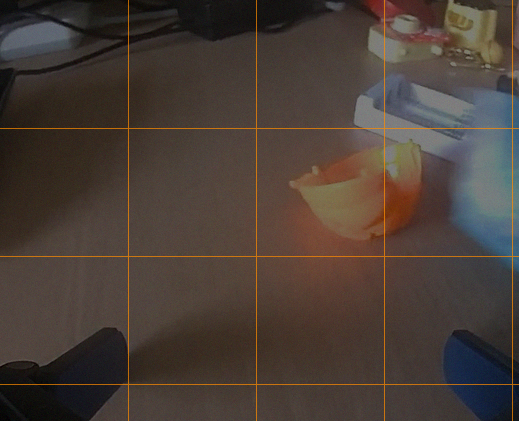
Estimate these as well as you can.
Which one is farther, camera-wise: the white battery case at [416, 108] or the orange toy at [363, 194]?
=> the white battery case
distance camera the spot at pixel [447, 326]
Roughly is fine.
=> 15 centimeters
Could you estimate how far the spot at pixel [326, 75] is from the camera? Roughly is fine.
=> 31 centimeters
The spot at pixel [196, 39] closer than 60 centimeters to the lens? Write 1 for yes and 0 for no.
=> 1
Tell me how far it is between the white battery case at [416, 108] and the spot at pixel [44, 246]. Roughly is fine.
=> 20 centimeters
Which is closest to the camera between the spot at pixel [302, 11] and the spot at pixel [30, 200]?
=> the spot at pixel [30, 200]
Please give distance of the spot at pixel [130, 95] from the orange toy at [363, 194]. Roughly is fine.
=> 18 centimeters
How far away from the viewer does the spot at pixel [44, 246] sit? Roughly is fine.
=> 19 centimeters
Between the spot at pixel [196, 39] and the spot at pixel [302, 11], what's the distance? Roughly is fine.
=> 9 centimeters
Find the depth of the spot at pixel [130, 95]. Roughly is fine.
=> 29 centimeters
